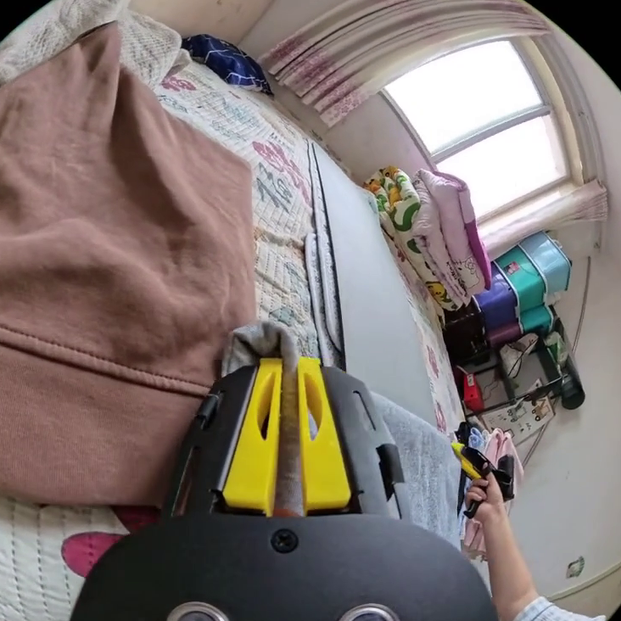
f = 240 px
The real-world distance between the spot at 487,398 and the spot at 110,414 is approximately 3333 mm.
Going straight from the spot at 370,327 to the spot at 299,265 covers 185 mm.
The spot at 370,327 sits 470 mm from the camera.
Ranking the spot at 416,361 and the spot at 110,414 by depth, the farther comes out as the spot at 416,361.
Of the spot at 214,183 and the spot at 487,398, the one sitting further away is the spot at 487,398.
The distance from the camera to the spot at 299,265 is 427 mm.
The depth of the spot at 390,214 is 1458 mm.
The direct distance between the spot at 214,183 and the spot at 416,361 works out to 657 mm.
